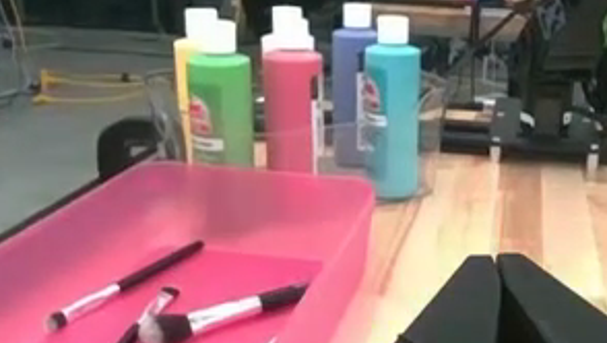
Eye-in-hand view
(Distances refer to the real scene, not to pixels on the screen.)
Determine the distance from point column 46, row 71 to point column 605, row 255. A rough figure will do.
Straight line: 494 centimeters.
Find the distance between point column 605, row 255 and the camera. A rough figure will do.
Around 51 centimeters.
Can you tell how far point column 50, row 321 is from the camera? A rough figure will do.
The camera is 45 centimeters from point column 50, row 321.
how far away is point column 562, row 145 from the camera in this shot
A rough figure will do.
71 centimeters, roughly.
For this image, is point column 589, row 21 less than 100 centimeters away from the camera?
Yes.
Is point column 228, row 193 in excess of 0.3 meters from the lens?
Yes.
